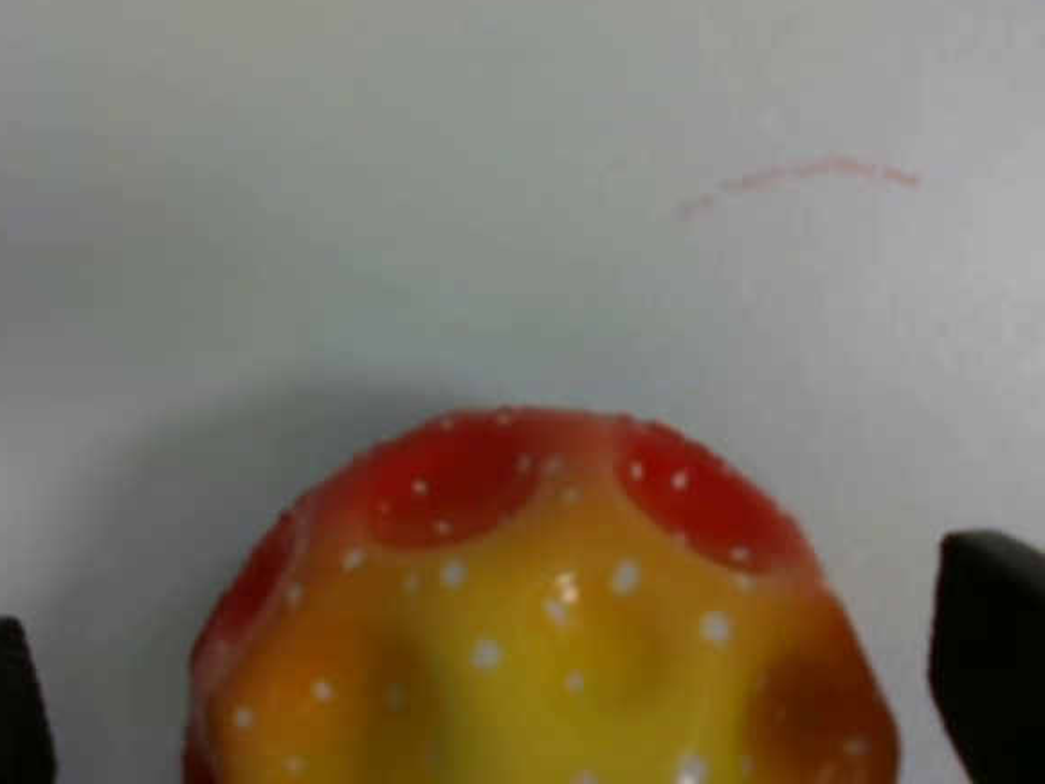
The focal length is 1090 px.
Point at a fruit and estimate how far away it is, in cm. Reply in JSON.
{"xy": [541, 624], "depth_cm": 7.9}
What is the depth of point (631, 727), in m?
0.08
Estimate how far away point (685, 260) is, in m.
0.14
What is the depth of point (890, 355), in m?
0.14
